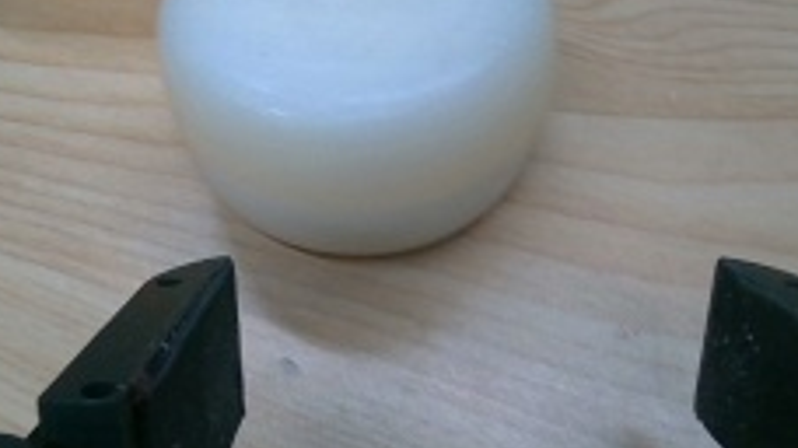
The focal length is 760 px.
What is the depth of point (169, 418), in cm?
7.4
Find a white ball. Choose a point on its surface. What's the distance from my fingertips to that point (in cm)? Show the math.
Where the fingertips would meet: pixel (467, 341), depth ~ 11.2 cm
White ball: pixel (355, 19), depth ~ 11.4 cm
Ahead = object depth - fingertip depth = 11.4 - 11.2 = 0.2 cm
Right of the fingertips ~ -1.7 cm
Down from the fingertips ~ -4.8 cm
Distance = sqrt(ahead**2 + right**2 + down**2) = sqrt(0.2**2 + (-1.7)**2 + (-4.8)**2) = 5.1 cm
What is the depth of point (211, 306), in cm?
8.8
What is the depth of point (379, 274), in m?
0.13
